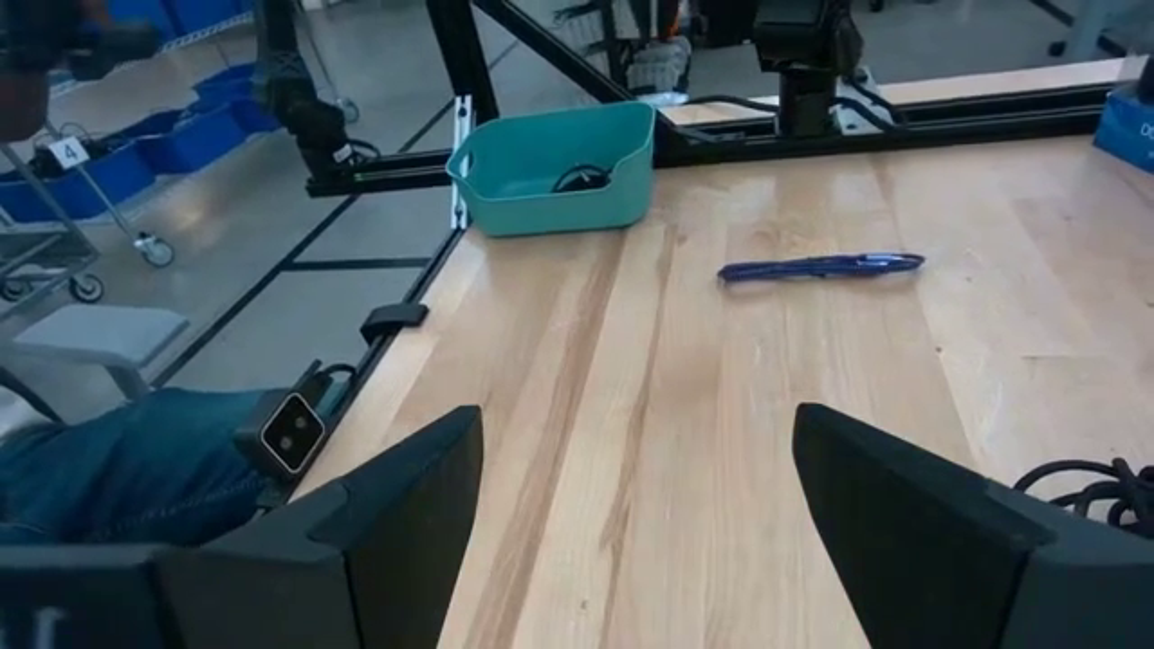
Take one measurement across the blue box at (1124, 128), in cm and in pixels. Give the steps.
Actual size ≈ 5.9 cm
Endpoints: (1124, 87), (1124, 159)
Apparent size = 159 - 87 = 72 px
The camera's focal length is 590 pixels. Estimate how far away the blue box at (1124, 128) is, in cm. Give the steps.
Distance from the camera = focal length × actual size / apparent size = 590 × 5.9 / 72 = 48.3 cm
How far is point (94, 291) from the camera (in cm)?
236.0
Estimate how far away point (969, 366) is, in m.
0.35
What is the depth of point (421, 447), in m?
0.09
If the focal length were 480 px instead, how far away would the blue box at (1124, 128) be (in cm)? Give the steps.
Distance from the camera = focal length × actual size / apparent size = 480 × 5.9 / 72 = 39.3 cm
